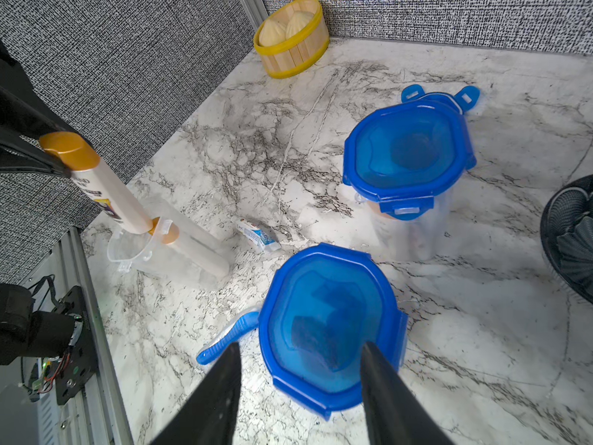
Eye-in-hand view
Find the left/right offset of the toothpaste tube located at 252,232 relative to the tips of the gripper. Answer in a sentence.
The lateral offset of the toothpaste tube located at 252,232 from the gripper fingertips is 0.078 m left.

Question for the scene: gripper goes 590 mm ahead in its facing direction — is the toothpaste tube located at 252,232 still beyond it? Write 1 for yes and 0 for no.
0

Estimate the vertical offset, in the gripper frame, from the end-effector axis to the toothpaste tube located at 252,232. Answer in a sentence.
The up/down offset of the toothpaste tube located at 252,232 from the tool axis, in the end effector's frame, is 0.103 m down.

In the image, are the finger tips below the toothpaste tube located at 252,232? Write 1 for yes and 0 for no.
1.

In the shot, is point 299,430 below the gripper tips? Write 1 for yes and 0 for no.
1.

